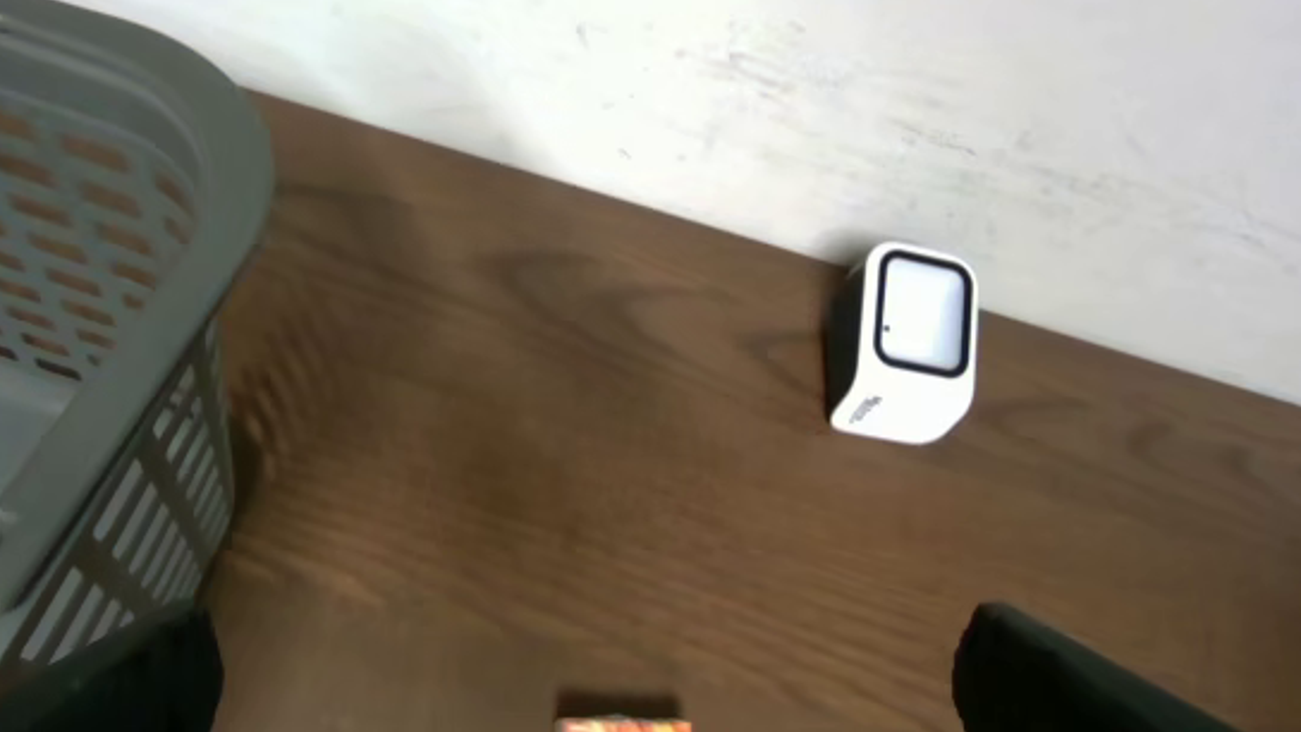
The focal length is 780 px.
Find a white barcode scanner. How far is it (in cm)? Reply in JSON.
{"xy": [902, 319], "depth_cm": 53.5}
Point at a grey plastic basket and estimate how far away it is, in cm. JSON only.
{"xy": [41, 168], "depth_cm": 32.0}
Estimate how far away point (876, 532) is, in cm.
53.5
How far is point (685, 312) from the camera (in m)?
0.593
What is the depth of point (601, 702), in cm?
44.5
